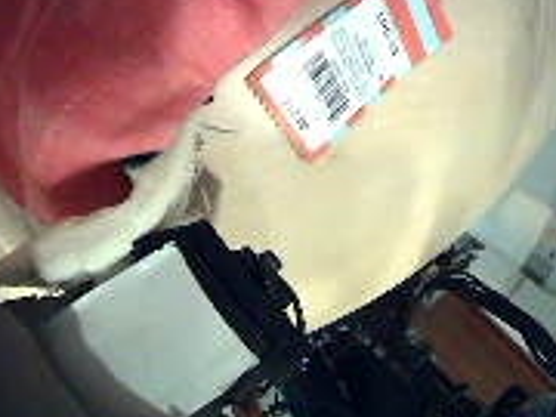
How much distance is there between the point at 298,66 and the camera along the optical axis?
6.2cm

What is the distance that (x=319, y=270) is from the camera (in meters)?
0.13

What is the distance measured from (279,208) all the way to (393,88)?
67mm

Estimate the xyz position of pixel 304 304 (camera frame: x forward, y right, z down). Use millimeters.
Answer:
(148, 16, 61)

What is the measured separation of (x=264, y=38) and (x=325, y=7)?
2.4 cm

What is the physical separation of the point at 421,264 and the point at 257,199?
18.4cm

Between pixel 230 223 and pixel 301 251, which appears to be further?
pixel 301 251

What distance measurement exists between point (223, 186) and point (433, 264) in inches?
14.90

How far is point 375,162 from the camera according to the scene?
9.9 centimetres

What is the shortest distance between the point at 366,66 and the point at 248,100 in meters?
0.04

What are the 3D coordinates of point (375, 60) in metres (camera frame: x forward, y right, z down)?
(0.070, 0.037, -0.051)

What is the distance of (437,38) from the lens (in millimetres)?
73

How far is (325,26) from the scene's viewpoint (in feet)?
0.19

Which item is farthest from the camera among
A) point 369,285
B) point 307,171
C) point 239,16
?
point 369,285

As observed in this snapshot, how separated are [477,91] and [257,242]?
0.504 feet

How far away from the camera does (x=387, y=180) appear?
10.9cm

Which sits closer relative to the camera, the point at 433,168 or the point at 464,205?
the point at 433,168

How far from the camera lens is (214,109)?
0.204ft

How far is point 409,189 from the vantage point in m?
0.12

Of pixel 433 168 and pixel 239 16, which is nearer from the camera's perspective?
pixel 239 16

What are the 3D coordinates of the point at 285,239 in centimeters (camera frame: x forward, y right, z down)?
(10.5, 0.3, 1.4)

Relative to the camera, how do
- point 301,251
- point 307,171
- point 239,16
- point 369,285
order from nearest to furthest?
point 239,16, point 307,171, point 301,251, point 369,285

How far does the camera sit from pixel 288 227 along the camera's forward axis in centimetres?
10.1
